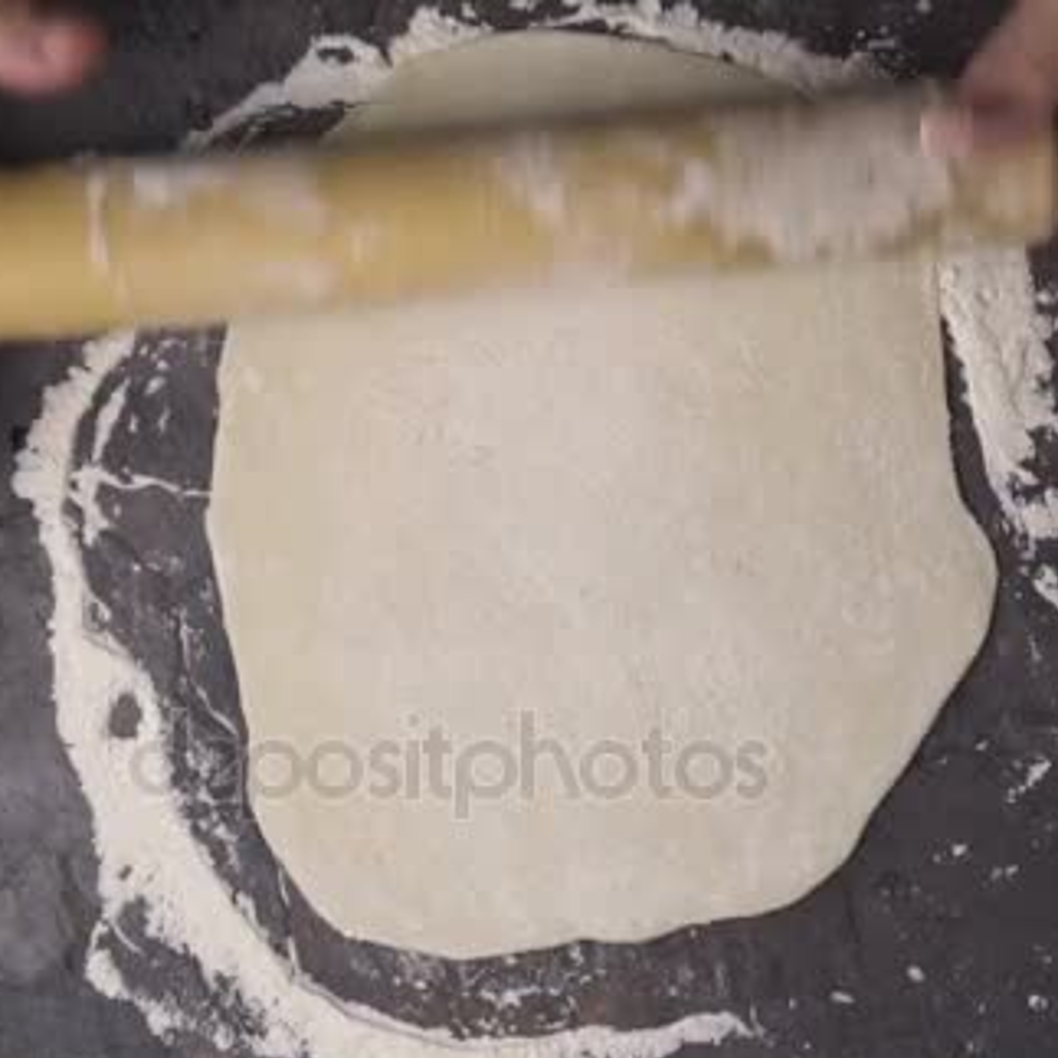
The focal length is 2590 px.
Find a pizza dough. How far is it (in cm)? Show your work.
Position in the image: (584, 571)
Edges: (420, 944), (755, 80)
Span in pixels = sqrt((755 - 420)^2 + (944 - 80)^2) = 927 px
Actual span: about 25.7 cm
Depth = focal length * actual span / span in pixels = 2590 * 25.7 / 927 = 71.8 cm
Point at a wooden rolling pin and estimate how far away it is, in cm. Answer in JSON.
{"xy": [453, 211], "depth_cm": 66.4}
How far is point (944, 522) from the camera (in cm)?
71.8
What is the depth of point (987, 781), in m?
0.731
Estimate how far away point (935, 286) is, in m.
0.712
